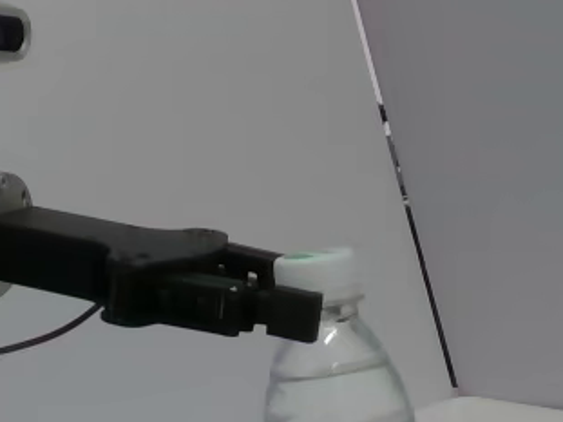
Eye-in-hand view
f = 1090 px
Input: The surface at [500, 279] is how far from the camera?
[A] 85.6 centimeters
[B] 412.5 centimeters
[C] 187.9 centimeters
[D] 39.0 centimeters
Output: [A] 85.6 centimeters
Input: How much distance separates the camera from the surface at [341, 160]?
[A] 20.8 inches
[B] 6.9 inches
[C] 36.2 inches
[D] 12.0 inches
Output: [C] 36.2 inches
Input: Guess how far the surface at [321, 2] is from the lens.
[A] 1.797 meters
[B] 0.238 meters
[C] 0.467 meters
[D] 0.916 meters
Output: [D] 0.916 meters
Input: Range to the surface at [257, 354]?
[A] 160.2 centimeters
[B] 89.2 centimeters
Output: [B] 89.2 centimeters
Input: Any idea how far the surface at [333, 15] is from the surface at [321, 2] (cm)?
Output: 1.5 centimeters
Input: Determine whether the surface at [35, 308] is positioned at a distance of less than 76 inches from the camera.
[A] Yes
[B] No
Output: [A] Yes
